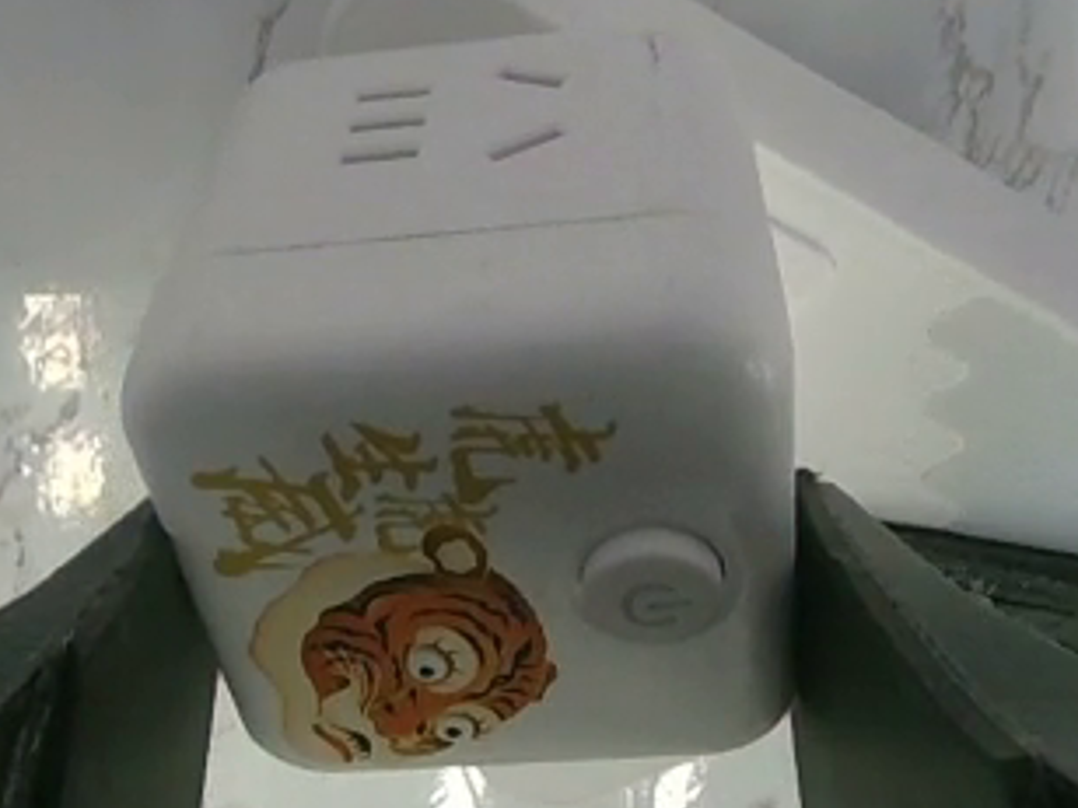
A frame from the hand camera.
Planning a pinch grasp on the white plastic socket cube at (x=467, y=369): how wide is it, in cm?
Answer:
5.4 cm
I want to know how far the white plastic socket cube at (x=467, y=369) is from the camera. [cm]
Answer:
10.9 cm
